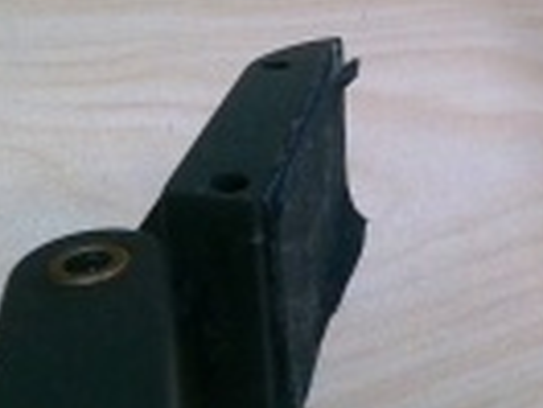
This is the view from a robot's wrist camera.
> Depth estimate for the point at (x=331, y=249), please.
About 0.100 m from the camera.
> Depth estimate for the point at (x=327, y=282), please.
About 0.098 m from the camera.
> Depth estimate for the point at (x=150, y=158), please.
About 0.165 m from the camera.
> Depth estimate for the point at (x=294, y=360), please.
About 0.086 m from the camera.
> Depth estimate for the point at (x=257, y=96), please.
About 0.094 m from the camera.
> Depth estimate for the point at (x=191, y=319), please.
About 0.083 m from the camera.
